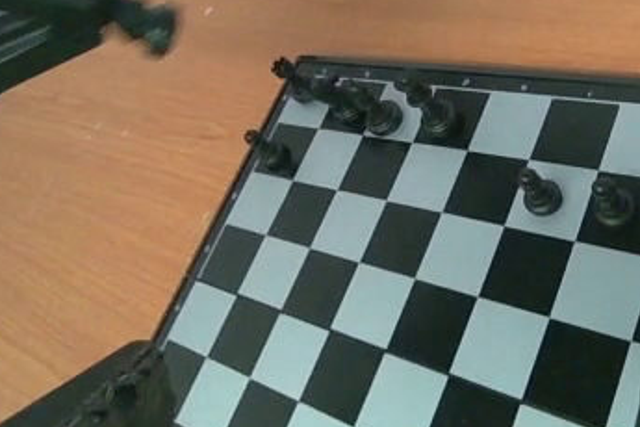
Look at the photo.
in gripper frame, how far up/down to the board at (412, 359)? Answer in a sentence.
For the arm to point straight at the board at (412, 359), its up/down shift in the end effector's frame is 14cm down.
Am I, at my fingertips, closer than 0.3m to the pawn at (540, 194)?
Yes.
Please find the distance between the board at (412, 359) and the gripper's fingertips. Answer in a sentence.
The board at (412, 359) sits 20cm from the gripper's fingertips.
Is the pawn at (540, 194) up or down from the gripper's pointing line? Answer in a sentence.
In the gripper's frame, pointing straight at the pawn at (540, 194) requires the gripper to move down.
